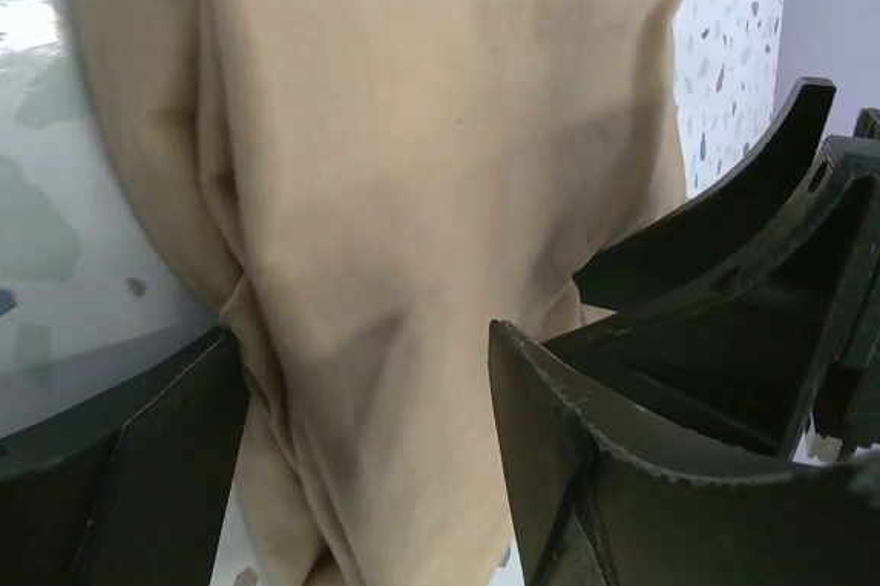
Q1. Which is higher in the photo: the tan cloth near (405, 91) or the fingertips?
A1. the tan cloth near (405, 91)

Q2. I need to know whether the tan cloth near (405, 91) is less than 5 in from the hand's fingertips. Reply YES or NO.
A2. YES

